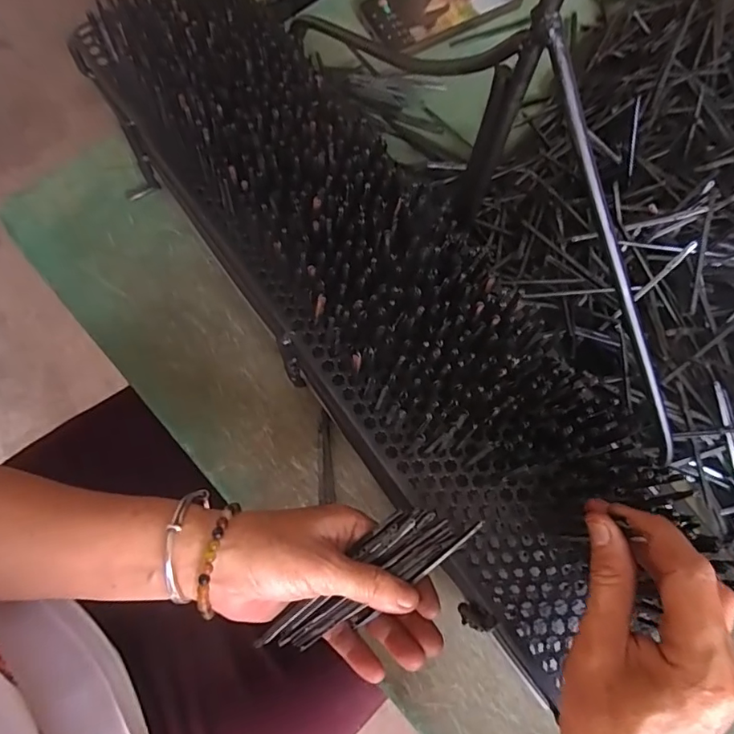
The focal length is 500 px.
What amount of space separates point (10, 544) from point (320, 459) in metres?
0.199

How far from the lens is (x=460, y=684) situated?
1.109 ft

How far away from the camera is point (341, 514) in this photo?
0.951 feet

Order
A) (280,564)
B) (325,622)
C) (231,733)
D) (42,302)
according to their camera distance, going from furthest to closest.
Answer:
(42,302) > (231,733) > (325,622) > (280,564)

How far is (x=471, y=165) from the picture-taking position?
318mm

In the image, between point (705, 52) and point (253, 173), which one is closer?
point (253, 173)

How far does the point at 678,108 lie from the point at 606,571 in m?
0.446

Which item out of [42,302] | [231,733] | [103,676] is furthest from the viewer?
[42,302]

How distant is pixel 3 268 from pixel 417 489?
1.242 m

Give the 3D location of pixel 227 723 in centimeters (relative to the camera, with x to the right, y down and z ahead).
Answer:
(-10.3, 26.6, 35.9)

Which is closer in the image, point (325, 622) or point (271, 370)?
point (325, 622)

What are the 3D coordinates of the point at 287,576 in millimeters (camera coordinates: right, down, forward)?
(-40, 108, 251)

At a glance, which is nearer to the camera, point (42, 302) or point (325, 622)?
point (325, 622)

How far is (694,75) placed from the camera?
0.458 metres

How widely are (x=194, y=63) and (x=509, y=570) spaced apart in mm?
406

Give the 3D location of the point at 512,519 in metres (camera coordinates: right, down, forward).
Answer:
(0.092, 0.097, 0.304)

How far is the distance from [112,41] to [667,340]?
47.4 centimetres

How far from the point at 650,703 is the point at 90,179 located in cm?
55.2

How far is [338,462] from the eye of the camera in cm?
39.2

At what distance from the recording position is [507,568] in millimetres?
299

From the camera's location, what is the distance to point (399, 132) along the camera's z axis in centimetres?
49.7

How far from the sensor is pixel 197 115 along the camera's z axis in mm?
360

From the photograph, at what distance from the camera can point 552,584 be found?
29.2cm
